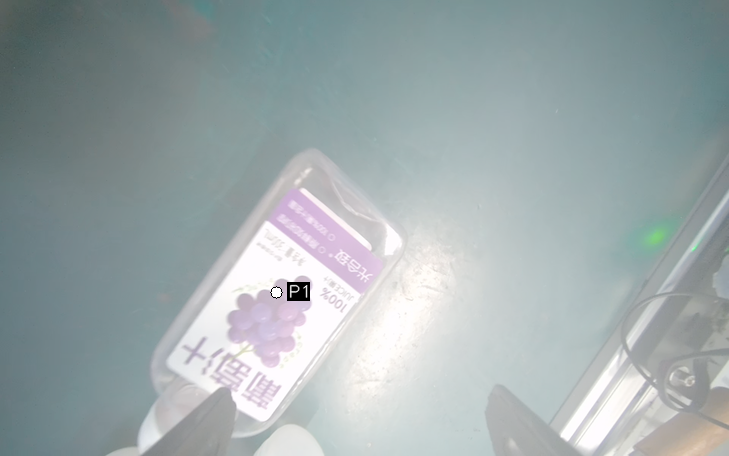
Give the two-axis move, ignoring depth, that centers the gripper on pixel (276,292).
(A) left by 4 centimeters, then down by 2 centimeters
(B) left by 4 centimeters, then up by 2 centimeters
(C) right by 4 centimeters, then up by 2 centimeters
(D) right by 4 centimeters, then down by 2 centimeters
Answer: (B)
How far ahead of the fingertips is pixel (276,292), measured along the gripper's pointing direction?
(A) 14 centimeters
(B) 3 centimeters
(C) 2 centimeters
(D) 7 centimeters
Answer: (B)
